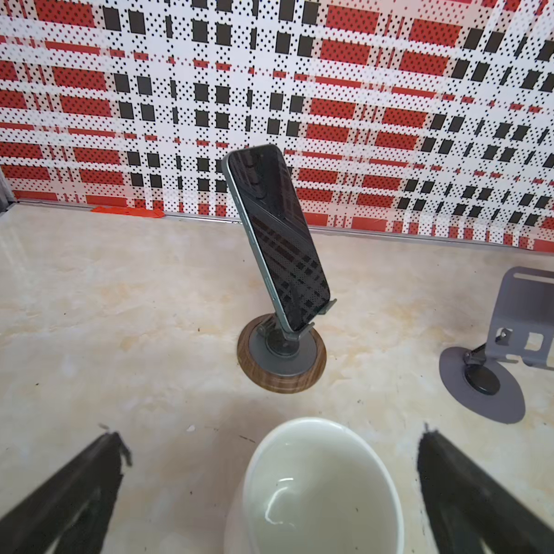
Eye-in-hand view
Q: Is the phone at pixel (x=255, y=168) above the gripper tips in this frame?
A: yes
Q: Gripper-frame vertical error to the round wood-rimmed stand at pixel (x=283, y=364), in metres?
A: 0.124 metres down
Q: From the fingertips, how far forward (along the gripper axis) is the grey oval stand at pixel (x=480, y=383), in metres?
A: 0.178 metres
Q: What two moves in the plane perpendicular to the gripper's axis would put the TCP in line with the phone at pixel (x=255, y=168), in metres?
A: 0.010 metres to the left, then 0.046 metres up
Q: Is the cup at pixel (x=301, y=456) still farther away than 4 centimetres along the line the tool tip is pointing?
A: yes
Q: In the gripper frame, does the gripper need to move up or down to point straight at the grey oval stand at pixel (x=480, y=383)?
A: down
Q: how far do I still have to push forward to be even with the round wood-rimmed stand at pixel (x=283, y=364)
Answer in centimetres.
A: 17.2 centimetres
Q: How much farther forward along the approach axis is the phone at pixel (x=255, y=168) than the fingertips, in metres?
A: 0.200 metres
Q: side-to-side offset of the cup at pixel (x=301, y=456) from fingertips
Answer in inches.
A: 0.8 inches to the right
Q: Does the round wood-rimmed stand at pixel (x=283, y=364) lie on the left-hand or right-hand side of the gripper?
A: right
